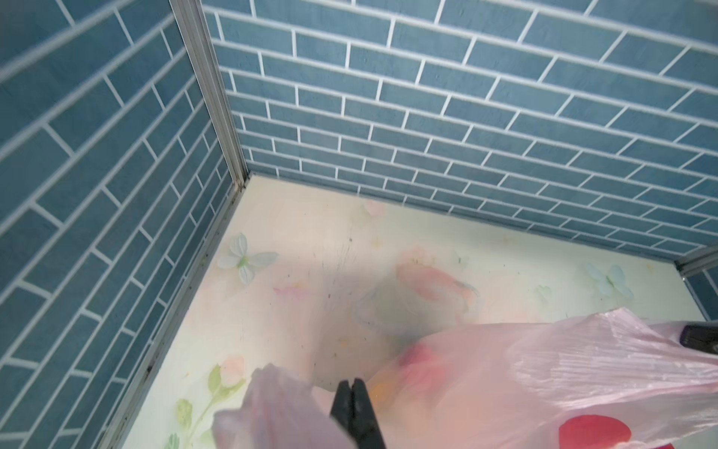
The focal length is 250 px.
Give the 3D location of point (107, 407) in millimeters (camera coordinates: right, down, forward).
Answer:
(-378, 234, 391)

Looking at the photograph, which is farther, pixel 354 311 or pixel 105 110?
pixel 354 311

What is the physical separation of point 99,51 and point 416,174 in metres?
0.547

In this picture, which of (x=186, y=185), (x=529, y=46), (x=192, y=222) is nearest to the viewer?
(x=529, y=46)

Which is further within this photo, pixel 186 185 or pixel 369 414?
pixel 186 185

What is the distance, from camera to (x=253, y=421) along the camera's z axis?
9.5cm

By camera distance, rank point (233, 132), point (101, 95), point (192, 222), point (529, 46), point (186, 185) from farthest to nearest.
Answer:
point (233, 132) → point (192, 222) → point (186, 185) → point (529, 46) → point (101, 95)

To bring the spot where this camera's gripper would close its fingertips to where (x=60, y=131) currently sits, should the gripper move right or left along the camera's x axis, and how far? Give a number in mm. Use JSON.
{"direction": "left", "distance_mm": 305}

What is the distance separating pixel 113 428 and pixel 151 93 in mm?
488

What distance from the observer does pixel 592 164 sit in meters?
0.503

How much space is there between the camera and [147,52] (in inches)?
13.98

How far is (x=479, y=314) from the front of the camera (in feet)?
1.710

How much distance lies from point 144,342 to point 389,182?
590 mm

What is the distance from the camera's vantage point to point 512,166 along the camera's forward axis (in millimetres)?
536

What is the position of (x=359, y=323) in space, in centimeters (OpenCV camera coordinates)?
(1.9, 14.0, 48.5)

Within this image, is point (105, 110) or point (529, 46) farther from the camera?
point (529, 46)

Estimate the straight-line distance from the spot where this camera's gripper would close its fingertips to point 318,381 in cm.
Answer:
37.5

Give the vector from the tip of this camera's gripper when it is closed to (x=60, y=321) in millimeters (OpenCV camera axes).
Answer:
(-343, 32, 203)

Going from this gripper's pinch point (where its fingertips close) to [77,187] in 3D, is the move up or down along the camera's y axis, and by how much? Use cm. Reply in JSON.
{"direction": "up", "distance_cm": 11.5}

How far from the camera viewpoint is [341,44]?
1.350ft

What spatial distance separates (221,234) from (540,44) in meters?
0.640

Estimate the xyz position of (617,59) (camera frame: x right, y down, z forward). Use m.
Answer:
(0.392, -0.255, 0.369)

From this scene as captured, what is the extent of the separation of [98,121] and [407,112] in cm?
46.1

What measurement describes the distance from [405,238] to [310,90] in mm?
354

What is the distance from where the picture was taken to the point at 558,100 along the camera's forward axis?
0.424m

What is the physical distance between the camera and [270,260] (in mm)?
529

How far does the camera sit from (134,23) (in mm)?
330
